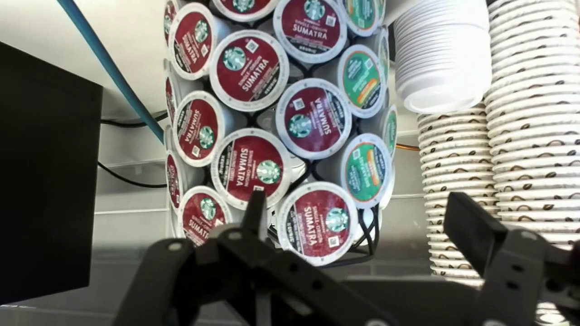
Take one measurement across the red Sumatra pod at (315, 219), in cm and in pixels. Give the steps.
Physical size ≈ 4.9 cm
Edge pixels: (282, 202), (353, 240)
Size in the image = √((353 - 282)² + (240 - 202)²) = 81 px
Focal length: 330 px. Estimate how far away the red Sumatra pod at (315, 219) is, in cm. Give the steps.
Distance = focal length × physical size / size in the image = 330 × 4.9 / 81 = 20.0 cm
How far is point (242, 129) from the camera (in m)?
0.202
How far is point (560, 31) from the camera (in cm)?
30.7
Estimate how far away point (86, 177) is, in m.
0.529
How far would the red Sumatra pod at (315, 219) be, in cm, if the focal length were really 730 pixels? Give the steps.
Distance = focal length × physical size / size in the image = 730 × 4.9 / 81 = 44.2 cm
